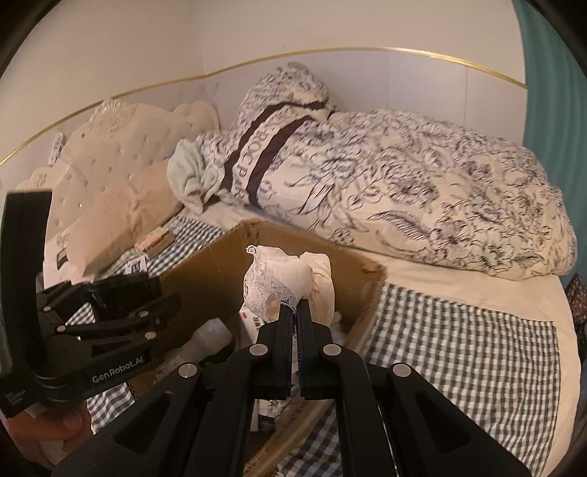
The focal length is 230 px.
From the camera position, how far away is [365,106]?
37.55 inches

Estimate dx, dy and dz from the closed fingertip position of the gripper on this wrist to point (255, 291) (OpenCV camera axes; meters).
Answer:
(-0.024, -0.009, 0.008)

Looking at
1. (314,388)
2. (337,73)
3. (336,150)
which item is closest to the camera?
(314,388)

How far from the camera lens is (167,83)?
1103mm

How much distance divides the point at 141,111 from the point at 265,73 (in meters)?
0.823

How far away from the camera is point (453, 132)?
485 millimetres

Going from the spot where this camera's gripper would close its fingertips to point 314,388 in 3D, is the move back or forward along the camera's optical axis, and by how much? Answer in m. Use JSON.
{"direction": "back", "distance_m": 0.061}

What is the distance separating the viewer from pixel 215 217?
0.681 metres

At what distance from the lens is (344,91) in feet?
3.148

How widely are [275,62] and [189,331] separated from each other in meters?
1.427

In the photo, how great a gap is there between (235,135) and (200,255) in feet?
1.470

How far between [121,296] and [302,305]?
5.58 inches

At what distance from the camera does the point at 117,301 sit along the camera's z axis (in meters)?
0.136

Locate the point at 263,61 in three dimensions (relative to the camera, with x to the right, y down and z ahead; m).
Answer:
(-0.181, -1.152, 1.050)

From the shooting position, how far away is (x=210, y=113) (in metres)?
1.433

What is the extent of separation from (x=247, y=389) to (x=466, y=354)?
38.4 cm

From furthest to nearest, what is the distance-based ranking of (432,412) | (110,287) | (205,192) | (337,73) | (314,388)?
(337,73) > (205,192) > (110,287) > (314,388) > (432,412)

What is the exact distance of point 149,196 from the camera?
63.2 cm

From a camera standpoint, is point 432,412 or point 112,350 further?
point 112,350

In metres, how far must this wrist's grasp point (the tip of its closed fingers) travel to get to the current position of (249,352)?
0.054

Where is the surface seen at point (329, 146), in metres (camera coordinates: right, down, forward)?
(0.084, -0.233, 0.490)

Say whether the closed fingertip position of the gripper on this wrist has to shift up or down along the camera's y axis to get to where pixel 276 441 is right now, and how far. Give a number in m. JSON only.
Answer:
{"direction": "down", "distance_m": 0.099}

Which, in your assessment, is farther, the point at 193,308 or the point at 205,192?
the point at 205,192

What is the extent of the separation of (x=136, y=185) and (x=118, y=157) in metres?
0.628

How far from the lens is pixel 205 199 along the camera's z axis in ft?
2.394

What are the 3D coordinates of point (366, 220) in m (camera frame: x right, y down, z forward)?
(0.149, -0.053, 0.444)

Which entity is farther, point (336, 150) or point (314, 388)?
point (336, 150)
